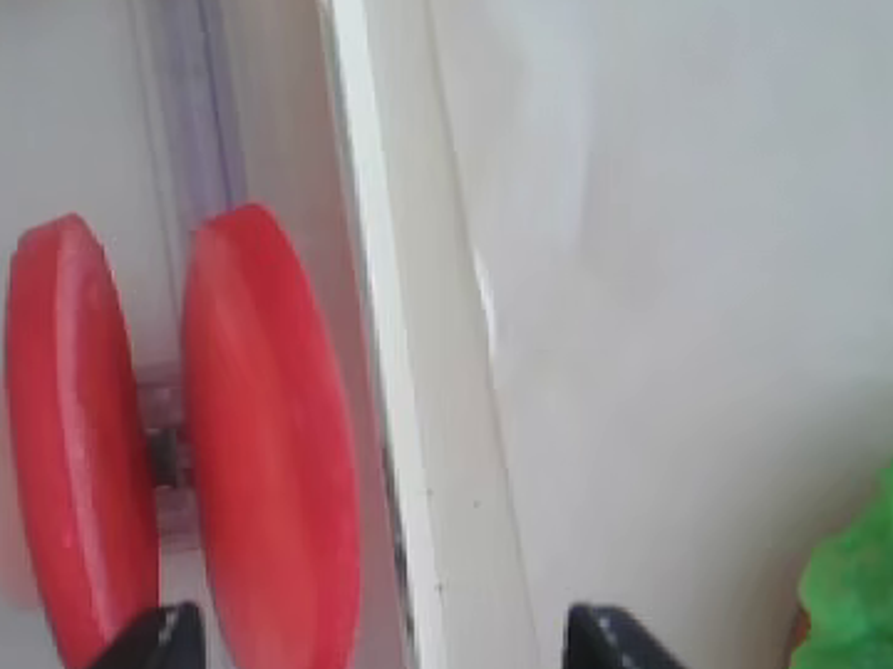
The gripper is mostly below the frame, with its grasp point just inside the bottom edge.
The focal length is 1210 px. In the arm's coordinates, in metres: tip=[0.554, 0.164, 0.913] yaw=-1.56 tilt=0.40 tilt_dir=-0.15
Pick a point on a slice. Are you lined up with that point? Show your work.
Slice: pixel (261, 380)
Going straight down, the gripper lands at: (358, 580)
Error right in the image ≈ -0.014 m
Error up in the image ≈ 0.028 m
Image right, in the arm's axes = (cos(yaw), sin(yaw)) = (cos(-1.56), sin(-1.56)) = (0.011, -1.000)
Image up, in the arm's axes = (-sin(yaw), cos(yaw)) = (1.000, 0.011)
Move = error right · image right + error up · image up = -0.014 · (0.011, -1.000) + 0.028 · (1.000, 0.011) = (0.028, 0.014) m
Target = tip + move = (0.554, 0.164) + (0.028, 0.014) = (0.582, 0.178) m
Distance to move = √(0.028² + 0.014²) = 0.031 m
Lined up (within 0.02 m)? 0.031 ≥ 0.02, so no
